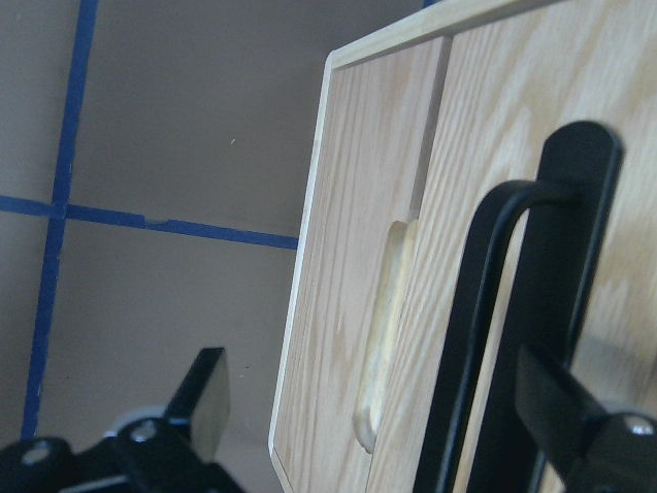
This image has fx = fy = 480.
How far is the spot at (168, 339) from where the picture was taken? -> approximately 37.2 cm
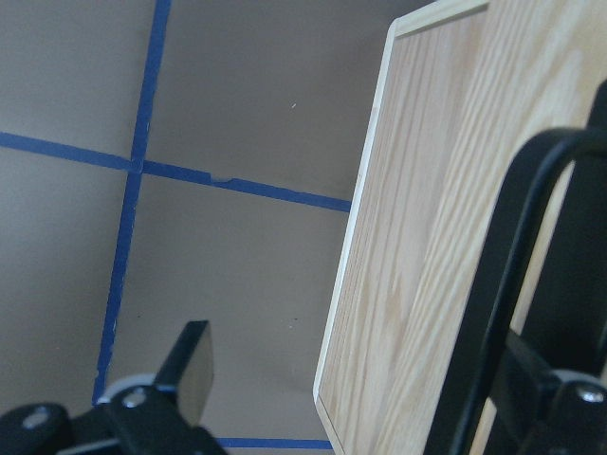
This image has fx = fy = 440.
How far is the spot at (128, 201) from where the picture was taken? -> approximately 33.1 cm
